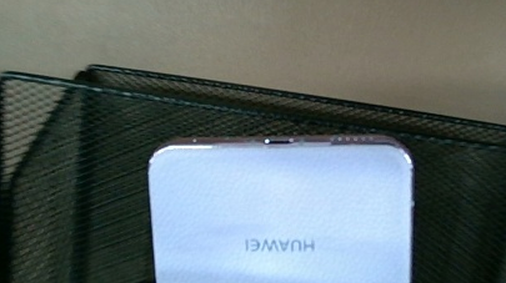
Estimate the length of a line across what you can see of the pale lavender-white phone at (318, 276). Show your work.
True size ≈ 7.4 cm
Edge pixels: (155, 276), (411, 276)
Apparent size = 411 − 155 = 256 px
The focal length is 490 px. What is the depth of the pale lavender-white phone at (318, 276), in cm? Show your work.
Distance = focal length × true size ÷ apparent size = 490 × 7.4 ÷ 256 = 14.2 cm
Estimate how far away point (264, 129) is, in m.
0.262
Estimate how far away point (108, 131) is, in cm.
26.5
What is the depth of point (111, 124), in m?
0.264
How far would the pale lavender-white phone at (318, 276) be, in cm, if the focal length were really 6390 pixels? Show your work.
Distance = focal length × true size ÷ apparent size = 6390 × 7.4 ÷ 256 = 184.7 cm
